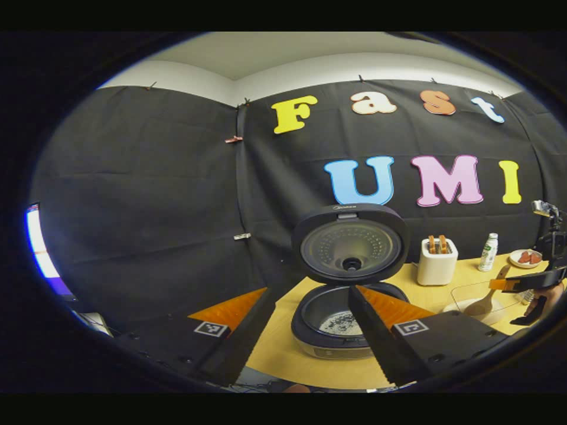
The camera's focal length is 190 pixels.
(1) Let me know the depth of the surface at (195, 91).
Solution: The camera is 0.968 meters from the surface at (195, 91).
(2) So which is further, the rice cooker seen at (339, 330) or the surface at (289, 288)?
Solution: The surface at (289, 288), by depth.
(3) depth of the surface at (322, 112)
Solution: The surface at (322, 112) sits about 0.867 meters away.
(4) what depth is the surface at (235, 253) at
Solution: The depth is 1.059 meters.
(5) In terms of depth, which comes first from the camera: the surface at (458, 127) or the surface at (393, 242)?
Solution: Pretty sure it's the surface at (393, 242).
